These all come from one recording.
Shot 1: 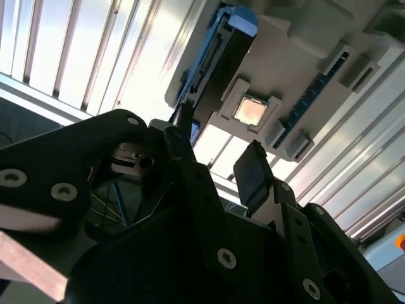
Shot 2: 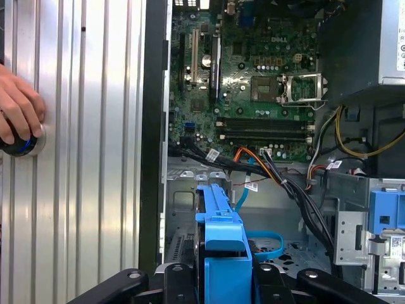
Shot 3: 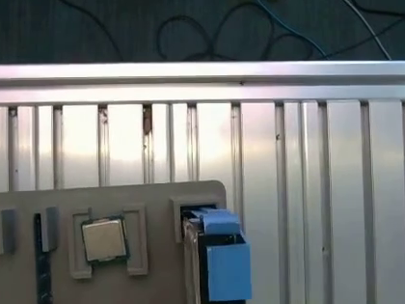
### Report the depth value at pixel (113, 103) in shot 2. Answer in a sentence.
Pixel (113, 103) in shot 2 has a depth from the camera of 0.439 m.

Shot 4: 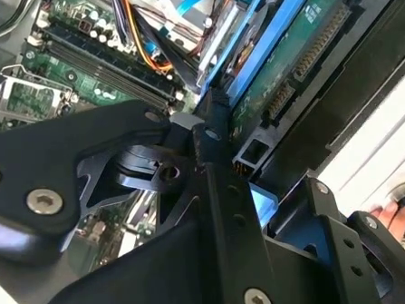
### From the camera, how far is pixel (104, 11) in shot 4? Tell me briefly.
Pixel (104, 11) in shot 4 is at a depth of 0.344 m.

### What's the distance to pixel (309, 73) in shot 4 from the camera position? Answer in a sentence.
Pixel (309, 73) in shot 4 appears at a camera distance of 0.115 m.

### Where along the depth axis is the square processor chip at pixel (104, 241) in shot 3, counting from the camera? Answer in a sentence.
The square processor chip at pixel (104, 241) in shot 3 appears at a camera distance of 0.307 m.

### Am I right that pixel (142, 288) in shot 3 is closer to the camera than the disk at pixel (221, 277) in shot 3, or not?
no

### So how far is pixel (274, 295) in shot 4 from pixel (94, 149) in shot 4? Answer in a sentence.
A straight line from pixel (274, 295) in shot 4 to pixel (94, 149) in shot 4 would be 0.054 m long.

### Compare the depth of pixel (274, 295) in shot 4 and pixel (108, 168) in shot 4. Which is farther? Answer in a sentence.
Between pixel (108, 168) in shot 4 and pixel (274, 295) in shot 4, the one that lies farther from the camera is pixel (108, 168) in shot 4.

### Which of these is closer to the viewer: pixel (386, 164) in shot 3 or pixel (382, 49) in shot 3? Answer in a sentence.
Weighing pixel (386, 164) in shot 3 against pixel (382, 49) in shot 3 for camera distance, the nearer is pixel (386, 164) in shot 3.

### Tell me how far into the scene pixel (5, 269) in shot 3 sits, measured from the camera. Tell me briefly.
Pixel (5, 269) in shot 3 is at a depth of 0.310 m.

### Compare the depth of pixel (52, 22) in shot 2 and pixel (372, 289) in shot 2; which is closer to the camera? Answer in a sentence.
Pixel (52, 22) in shot 2 and pixel (372, 289) in shot 2 differ in depth, and the closer of them is pixel (372, 289) in shot 2.

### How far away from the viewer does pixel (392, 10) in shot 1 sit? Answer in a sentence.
Relative to the camera, pixel (392, 10) in shot 1 sits at a depth of 0.249 m.

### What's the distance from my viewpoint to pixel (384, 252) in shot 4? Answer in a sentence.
The photo places pixel (384, 252) in shot 4 at a depth of 0.106 m.

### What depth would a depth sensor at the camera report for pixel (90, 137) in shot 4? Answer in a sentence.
The camera is separated from pixel (90, 137) in shot 4 by 0.094 m.

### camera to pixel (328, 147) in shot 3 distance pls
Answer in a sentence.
The distance between the lens and pixel (328, 147) in shot 3 is 0.358 m.

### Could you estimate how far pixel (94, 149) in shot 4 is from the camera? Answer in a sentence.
Pixel (94, 149) in shot 4 lies at roughly 0.091 m from the camera.

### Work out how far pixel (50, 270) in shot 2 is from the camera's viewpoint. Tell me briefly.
Pixel (50, 270) in shot 2 sits 0.440 m from the camera.

